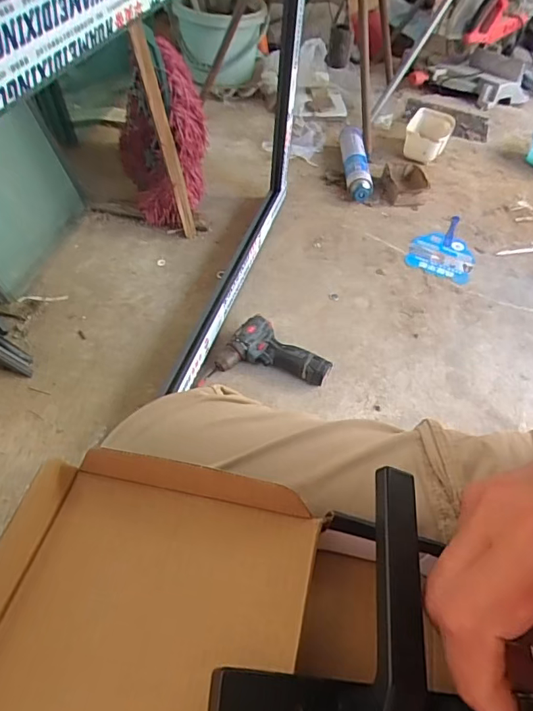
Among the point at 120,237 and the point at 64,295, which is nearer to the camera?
the point at 64,295

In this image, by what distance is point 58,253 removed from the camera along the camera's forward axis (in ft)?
3.938

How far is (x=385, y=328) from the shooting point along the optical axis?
1106 mm

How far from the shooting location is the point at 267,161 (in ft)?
5.074

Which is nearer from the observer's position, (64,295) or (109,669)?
(109,669)

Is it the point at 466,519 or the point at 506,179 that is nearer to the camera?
the point at 466,519

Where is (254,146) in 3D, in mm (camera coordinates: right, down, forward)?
(-38, -694, 1618)

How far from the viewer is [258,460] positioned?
298mm

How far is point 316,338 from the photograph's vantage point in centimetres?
104.6

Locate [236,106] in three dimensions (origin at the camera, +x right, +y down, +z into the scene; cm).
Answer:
(-11.2, -93.2, 182.8)

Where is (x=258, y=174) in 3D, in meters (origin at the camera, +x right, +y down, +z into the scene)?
(-0.024, -0.563, 1.518)

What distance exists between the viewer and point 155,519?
0.879ft

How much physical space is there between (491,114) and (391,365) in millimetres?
1505

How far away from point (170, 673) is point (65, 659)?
5.0cm

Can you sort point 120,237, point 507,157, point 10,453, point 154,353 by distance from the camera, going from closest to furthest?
1. point 10,453
2. point 154,353
3. point 120,237
4. point 507,157

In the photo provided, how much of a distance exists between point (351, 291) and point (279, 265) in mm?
195

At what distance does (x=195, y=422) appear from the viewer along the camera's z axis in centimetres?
31.8

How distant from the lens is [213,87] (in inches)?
72.08

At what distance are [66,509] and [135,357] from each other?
754mm

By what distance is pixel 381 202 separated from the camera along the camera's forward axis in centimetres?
143.1

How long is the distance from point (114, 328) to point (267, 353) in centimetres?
34.3

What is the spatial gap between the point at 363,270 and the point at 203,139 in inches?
20.69

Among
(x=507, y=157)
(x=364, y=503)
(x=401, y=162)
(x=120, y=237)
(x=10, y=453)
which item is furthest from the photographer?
(x=507, y=157)
